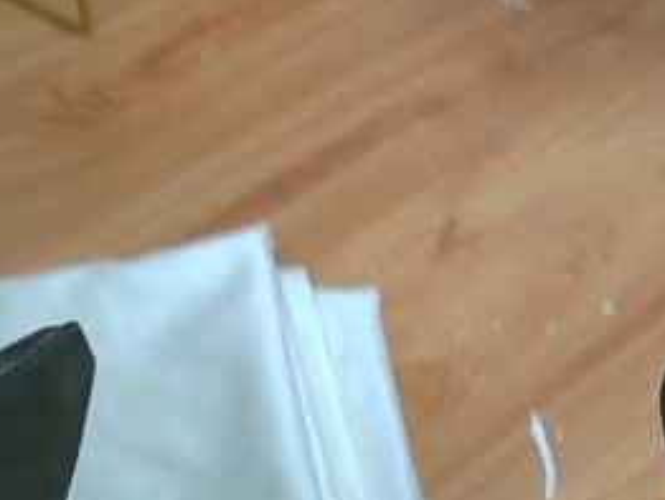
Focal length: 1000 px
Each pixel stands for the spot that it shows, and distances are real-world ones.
(1) what is distance between the point at (239,161) and the point at (336,313)
Roughly is fine.
Solution: 94 millimeters
(2) In the actual world, the point at (102,250) is how far from the point at (661,458)? Roughly is fine.
Solution: 230 millimeters
(3) Checking: how far is the point at (316,440) from my camera right now? Roughly is fine.
Solution: 338 millimeters
(4) How far does the camera sit from the point at (430,39)? Roughly is fine.
Solution: 479 millimeters
